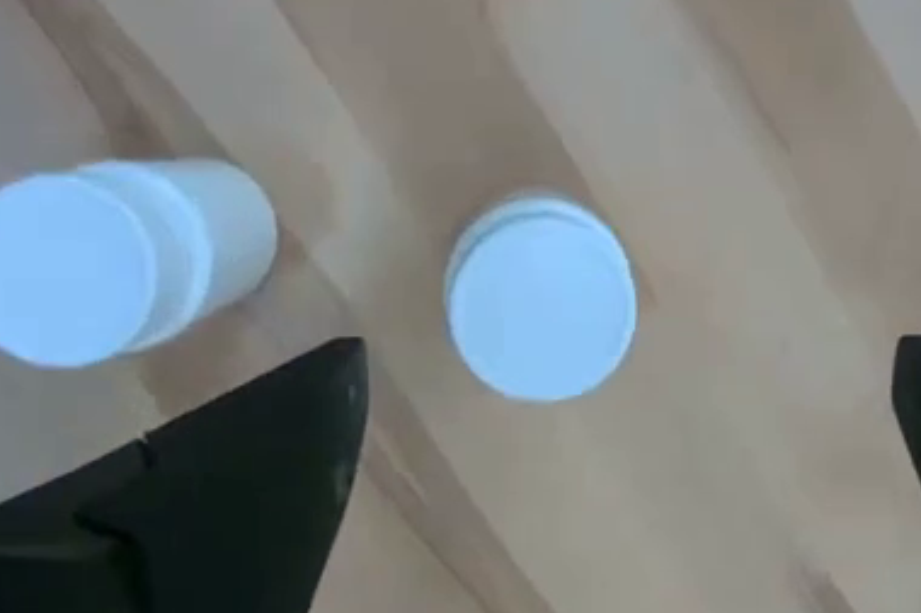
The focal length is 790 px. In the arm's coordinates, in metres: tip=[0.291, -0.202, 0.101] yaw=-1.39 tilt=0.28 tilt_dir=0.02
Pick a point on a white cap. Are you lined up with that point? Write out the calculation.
White cap: at (541, 287)
Where the gripper would land: (622, 324)
Gap right in the picture ~ -0.015 m
Gap up in the picture ~ 0.007 m
Picture right, in the arm's axes = (cos(yaw), sin(yaw)) = (cos(-1.39), sin(-1.39)) = (0.180, -0.984)
Picture up, in the arm's axes = (-sin(yaw), cos(yaw)) = (0.984, 0.180)
Move = gap right * picture right + gap up * picture up = -0.015 * (0.180, -0.984) + 0.007 * (0.984, 0.180) = (0.004, 0.016) m
Goal = tip + move = (0.291, -0.202) + (0.004, 0.016) = (0.295, -0.186) m
Distance to move = sqrt(0.004**2 + 0.016**2) = 0.016 m
Lined up (within 0.02 m)? 0.016 < 0.02, so yes
